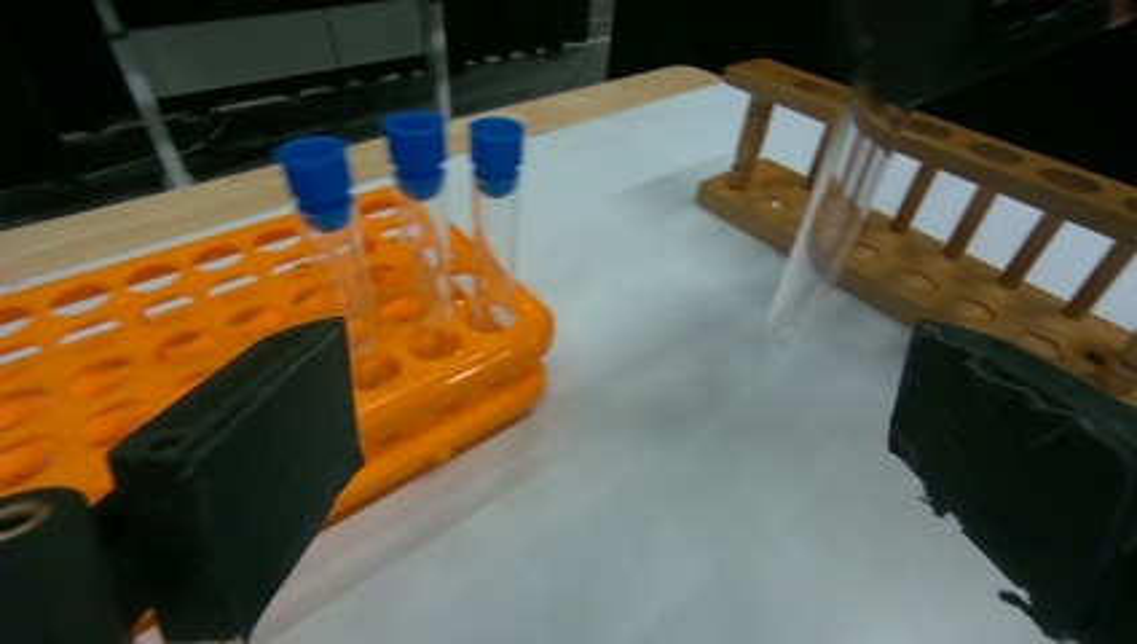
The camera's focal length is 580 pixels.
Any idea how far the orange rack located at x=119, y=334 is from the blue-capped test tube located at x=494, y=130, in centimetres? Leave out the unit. 14.4
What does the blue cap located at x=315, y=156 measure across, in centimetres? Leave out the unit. 1.4
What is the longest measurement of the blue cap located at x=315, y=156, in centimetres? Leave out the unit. 2.3
